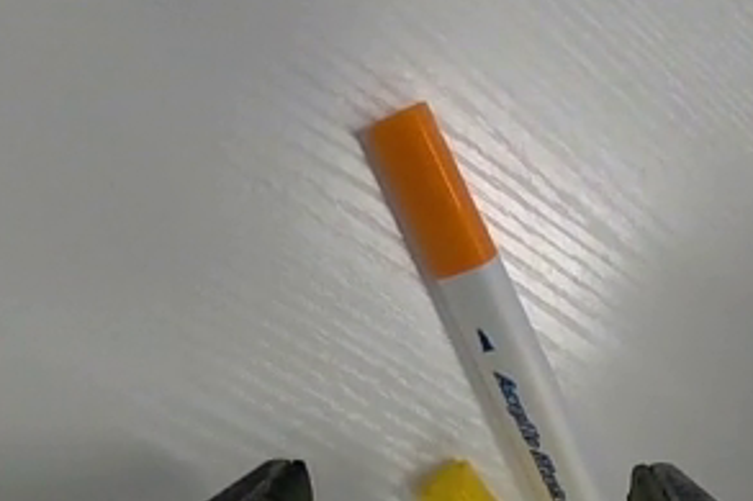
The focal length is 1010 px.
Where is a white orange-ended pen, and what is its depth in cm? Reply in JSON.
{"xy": [415, 165], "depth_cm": 17.7}
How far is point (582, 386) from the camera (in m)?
0.20
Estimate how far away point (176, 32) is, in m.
0.17
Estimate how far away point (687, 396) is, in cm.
21.3
